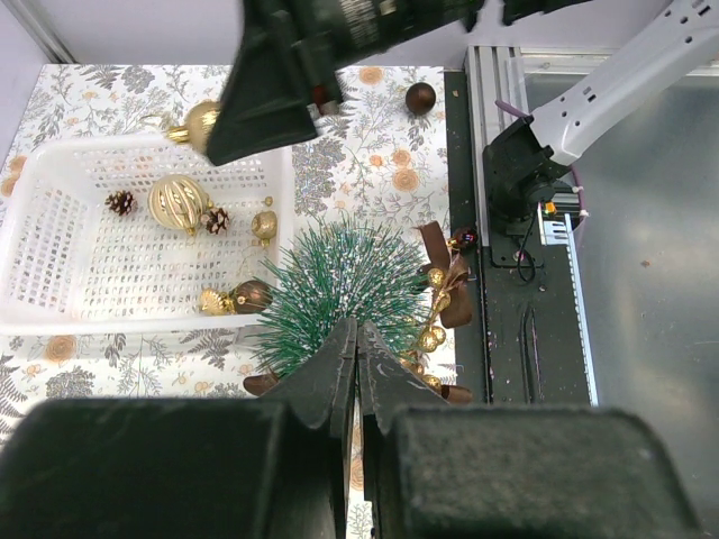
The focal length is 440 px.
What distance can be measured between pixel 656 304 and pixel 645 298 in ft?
0.052

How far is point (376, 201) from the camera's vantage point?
0.649 metres

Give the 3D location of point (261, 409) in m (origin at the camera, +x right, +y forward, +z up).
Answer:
(-0.008, 0.034, -0.011)

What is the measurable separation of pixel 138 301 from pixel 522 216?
1.778 ft

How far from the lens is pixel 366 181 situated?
0.662 meters

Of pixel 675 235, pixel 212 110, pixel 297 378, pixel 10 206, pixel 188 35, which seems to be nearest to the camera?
pixel 297 378

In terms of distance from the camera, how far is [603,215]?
24.80 inches

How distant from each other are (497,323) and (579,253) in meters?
0.162

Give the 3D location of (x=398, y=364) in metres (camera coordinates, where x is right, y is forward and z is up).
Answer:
(0.009, 0.102, -0.021)

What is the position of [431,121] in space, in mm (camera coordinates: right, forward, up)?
(114, 701, 244)

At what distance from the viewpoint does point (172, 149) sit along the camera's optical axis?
593 millimetres

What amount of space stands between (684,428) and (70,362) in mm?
776

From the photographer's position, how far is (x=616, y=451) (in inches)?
1.25

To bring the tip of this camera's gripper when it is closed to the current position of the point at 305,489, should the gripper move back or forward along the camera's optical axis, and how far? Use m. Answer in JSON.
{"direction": "back", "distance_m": 0.099}

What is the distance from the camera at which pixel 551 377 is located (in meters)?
0.544

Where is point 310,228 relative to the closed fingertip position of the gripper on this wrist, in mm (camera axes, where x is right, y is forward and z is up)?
(-67, 449, 81)

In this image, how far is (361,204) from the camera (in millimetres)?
647

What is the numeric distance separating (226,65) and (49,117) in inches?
12.00

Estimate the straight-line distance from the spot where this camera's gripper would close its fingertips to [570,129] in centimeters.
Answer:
43.6

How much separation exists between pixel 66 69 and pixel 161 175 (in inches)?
13.69

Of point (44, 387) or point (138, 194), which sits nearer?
point (44, 387)

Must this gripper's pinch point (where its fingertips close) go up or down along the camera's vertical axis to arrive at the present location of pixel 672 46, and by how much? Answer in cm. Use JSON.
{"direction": "up", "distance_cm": 22.9}

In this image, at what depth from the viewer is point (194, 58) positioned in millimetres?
792

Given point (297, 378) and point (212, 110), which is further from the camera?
point (212, 110)

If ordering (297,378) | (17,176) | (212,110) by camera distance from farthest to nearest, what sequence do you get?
(17,176), (212,110), (297,378)

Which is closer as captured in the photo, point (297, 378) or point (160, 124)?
point (297, 378)

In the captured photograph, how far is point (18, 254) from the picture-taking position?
53.3 cm
